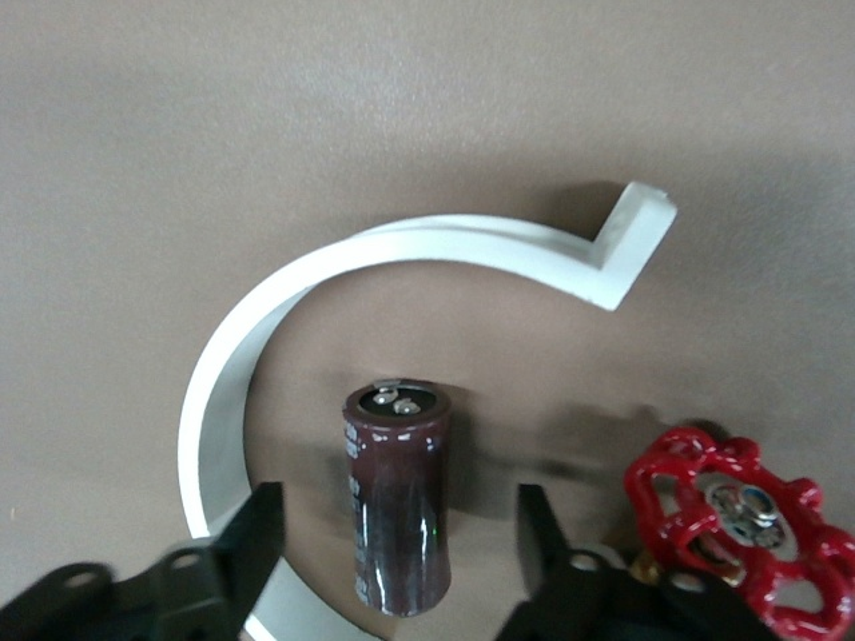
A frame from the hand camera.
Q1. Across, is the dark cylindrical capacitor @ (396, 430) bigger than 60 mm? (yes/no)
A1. no

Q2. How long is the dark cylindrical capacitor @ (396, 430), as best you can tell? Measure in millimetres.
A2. 66 mm or so.

